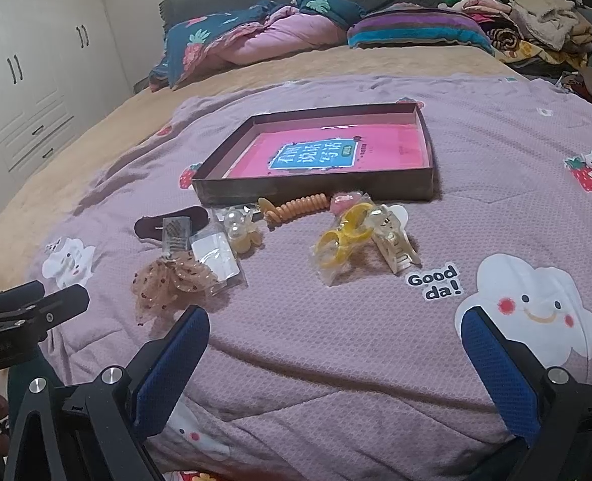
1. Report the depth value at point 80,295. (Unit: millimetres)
166 mm
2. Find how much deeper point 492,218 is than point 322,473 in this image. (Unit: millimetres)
75 mm
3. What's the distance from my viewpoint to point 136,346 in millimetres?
269 mm
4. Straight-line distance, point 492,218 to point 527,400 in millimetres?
269 mm
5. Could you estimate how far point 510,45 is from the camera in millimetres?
1094 mm
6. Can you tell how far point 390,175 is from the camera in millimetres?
314 mm
